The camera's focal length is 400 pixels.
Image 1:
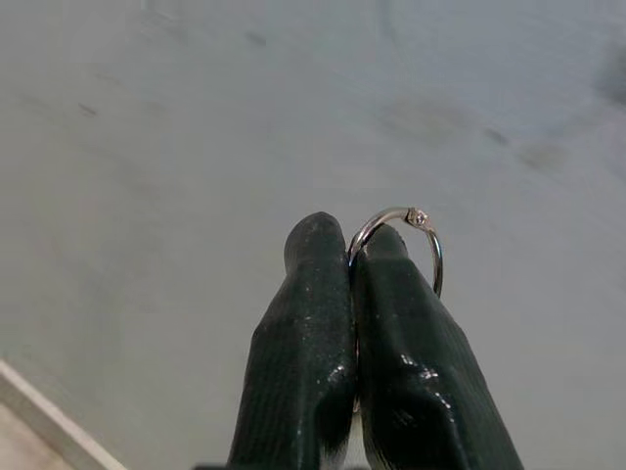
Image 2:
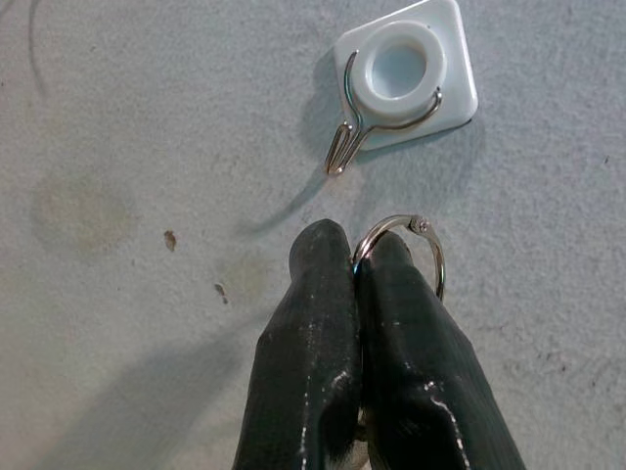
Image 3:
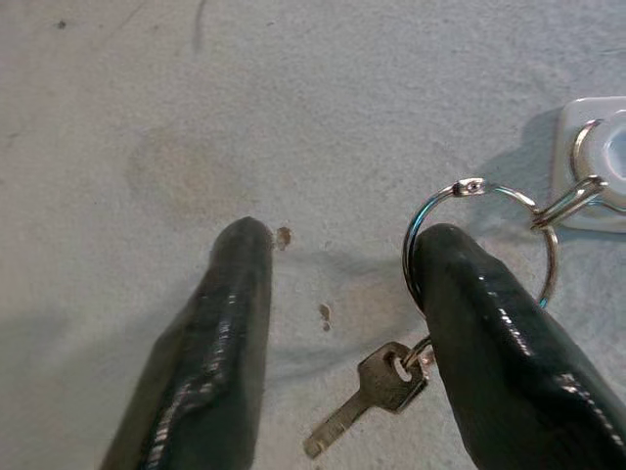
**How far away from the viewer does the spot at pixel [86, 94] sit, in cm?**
24.0

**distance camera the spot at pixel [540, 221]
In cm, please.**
12.2

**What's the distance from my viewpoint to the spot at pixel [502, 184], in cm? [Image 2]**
12.2

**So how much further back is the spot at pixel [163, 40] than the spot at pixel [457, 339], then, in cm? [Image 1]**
40.2

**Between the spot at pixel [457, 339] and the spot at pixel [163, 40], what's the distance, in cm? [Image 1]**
50.7

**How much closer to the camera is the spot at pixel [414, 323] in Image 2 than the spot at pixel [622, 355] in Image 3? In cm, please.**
4.3

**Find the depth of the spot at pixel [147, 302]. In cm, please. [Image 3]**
17.9

